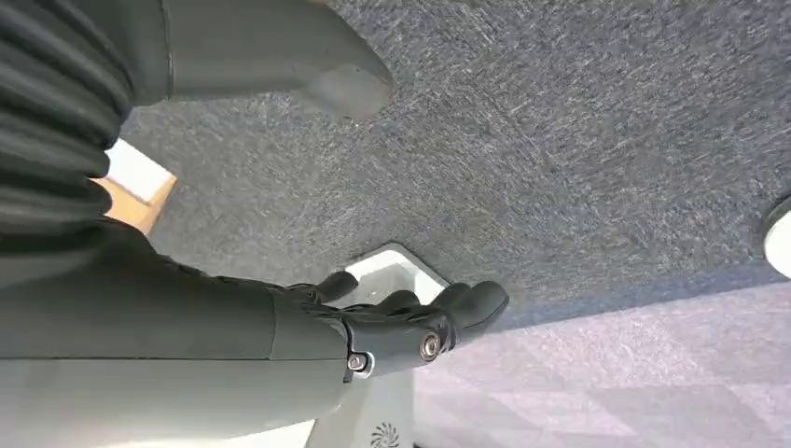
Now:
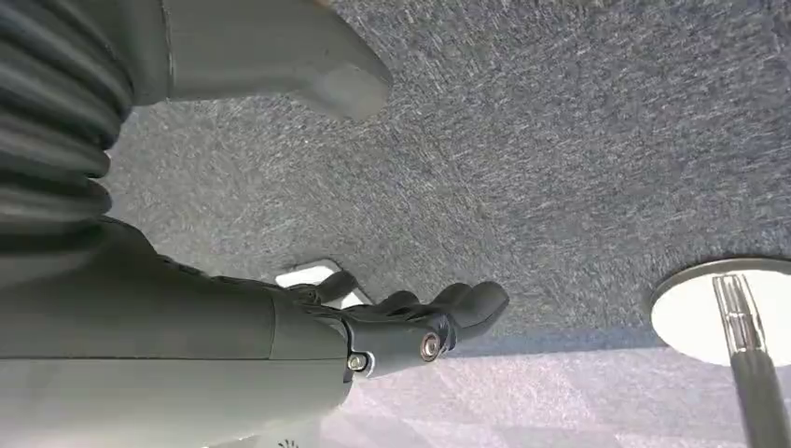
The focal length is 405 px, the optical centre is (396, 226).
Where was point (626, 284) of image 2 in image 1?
[727, 217]
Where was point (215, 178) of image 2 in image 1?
[274, 180]
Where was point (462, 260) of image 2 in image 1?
[534, 221]
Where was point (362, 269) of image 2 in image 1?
[430, 247]
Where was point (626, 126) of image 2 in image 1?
[712, 34]
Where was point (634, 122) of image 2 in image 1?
[723, 27]
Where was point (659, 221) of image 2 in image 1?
[763, 138]
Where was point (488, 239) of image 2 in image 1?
[560, 193]
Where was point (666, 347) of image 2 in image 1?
[785, 282]
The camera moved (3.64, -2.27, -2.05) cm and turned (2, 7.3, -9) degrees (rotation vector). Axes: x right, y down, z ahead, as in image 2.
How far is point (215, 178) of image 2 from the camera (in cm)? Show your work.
In image 1: (274, 180)
Lens distortion: small
Corrected for the turn = (274, 180) rotated by (-2, -7.3, 9) degrees = (224, 169)
Parallax in x = 224 - 215 = 9 px, too small to triangulate
Depth by eye: about 117.0 cm
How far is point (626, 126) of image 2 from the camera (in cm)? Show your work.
In image 1: (712, 34)
Lens distortion: small
Corrected for the turn = (712, 34) rotated by (-2, -7.3, 9) degrees = (655, 109)
Parallax in x = 655 - 626 = 29 px
Pixels from centre = 655 - 396 = 259 px
Depth = (focal length * move right - pixels from centre * move ahead) / parallax = (405 * 3.64 - 259 * (-2.05)) / 29 = (1474.2 - (-530.95)) / 29 = 2005.15 / 29 = 69.1 cm
